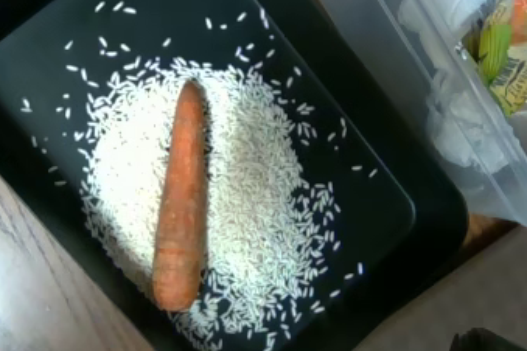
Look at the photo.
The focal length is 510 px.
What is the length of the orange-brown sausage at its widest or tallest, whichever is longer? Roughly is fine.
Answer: 13 centimetres
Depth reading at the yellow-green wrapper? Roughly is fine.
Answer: 28 centimetres
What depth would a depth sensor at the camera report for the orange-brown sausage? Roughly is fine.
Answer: 28 centimetres
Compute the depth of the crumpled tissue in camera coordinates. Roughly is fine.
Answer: 26 centimetres
